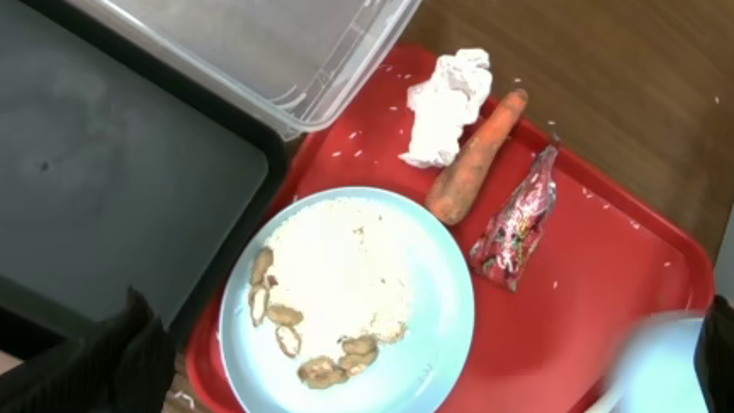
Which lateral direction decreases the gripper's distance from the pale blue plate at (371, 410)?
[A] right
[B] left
[B]
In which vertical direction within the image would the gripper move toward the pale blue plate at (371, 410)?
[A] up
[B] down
[B]
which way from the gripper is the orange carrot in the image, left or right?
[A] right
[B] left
[A]
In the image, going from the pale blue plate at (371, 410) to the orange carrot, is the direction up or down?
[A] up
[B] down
[A]
